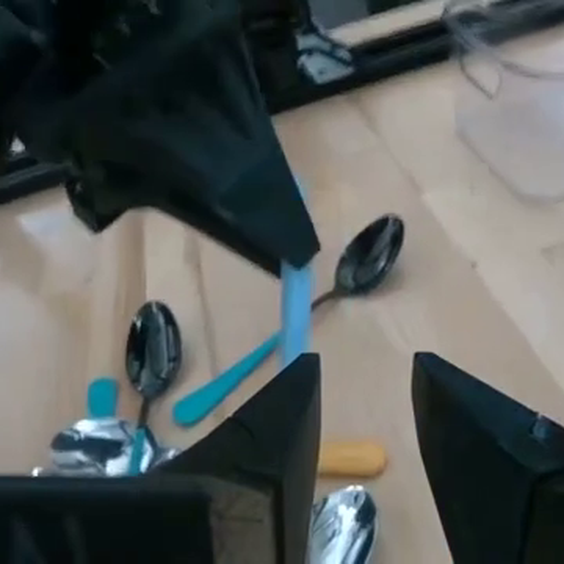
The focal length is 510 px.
[request] How far are you from the light-blue handle near (199, 401)? Measure from the fingertips. Answer in centimeters.
[reply] 22.9
[request] How far apart are the jaw tips and the light-blue-handled spoon near (370, 253) in centimeters?
[reply] 24.7
